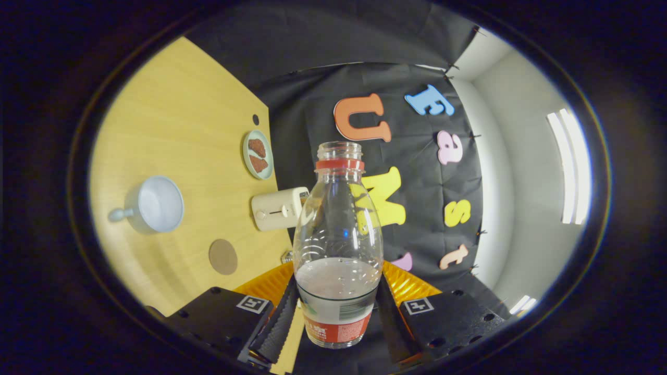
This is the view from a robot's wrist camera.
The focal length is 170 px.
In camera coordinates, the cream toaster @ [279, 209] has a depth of 47.8 cm.
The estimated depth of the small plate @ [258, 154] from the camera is 59.7 cm.
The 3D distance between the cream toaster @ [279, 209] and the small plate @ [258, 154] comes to 28.8 cm.
